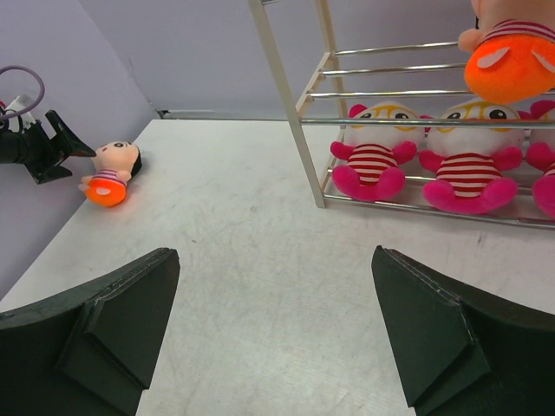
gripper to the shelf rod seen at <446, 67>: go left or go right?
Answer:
right
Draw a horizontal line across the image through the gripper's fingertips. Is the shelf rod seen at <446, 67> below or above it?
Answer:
above
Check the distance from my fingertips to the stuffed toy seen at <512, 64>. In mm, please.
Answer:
326 mm
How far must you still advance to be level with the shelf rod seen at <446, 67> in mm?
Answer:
347 mm
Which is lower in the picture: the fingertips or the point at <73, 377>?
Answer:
the point at <73, 377>
